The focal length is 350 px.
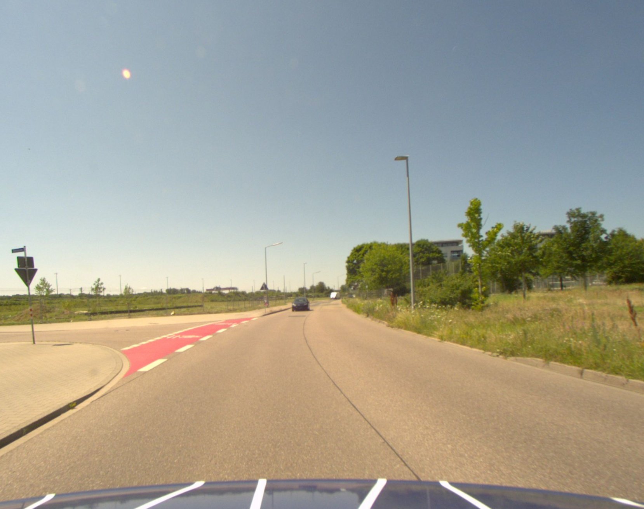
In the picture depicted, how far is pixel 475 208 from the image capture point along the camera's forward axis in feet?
57.4

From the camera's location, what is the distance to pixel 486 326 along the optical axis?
14250mm

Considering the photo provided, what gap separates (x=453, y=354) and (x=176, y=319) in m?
22.3

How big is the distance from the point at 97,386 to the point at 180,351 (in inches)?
176

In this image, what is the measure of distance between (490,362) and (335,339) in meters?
5.84

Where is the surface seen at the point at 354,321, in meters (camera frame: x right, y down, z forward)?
(1.84, 4.19, 21.99)

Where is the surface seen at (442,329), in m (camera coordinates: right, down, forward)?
(4.18, 2.78, 13.36)

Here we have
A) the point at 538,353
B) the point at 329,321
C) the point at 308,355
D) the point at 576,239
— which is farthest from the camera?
the point at 576,239

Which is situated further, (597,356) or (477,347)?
(477,347)

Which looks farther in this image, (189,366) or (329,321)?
(329,321)

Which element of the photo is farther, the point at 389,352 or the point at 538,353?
the point at 389,352

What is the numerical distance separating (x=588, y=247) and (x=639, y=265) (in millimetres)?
30822

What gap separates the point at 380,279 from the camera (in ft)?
164

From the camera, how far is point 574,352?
7470 mm

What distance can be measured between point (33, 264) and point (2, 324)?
18242 millimetres

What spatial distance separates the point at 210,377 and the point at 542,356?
22.7 feet

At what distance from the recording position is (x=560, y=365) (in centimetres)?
740

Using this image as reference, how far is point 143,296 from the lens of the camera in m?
30.1

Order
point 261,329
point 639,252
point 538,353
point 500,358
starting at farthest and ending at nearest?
point 639,252 → point 261,329 → point 500,358 → point 538,353

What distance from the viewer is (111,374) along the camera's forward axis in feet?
23.7

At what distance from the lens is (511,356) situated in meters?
8.67

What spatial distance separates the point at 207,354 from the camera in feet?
32.7

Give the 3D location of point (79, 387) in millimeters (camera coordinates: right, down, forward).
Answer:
(-4765, 2591, 5985)
